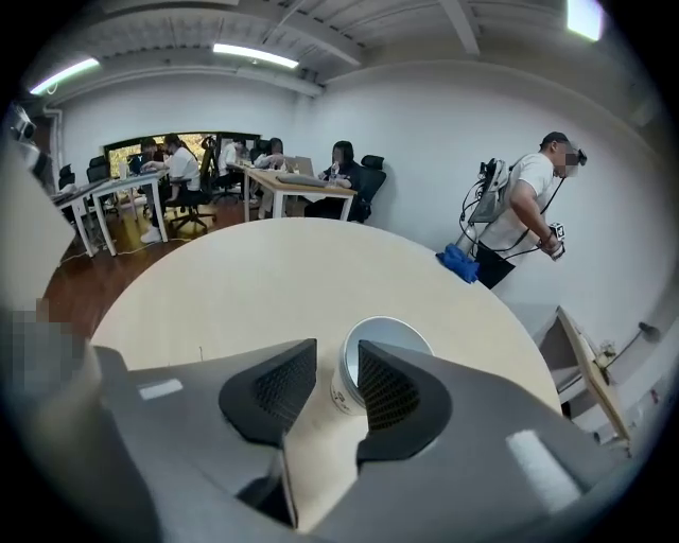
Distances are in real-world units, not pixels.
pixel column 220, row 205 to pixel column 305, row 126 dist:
2.21 meters
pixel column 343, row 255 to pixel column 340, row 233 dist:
0.12 meters
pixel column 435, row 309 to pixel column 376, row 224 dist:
1.81 meters
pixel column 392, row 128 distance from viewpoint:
1.42 meters
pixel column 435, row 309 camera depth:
0.28 meters
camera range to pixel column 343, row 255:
0.36 meters
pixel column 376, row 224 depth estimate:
1.95 meters
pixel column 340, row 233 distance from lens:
0.45 meters
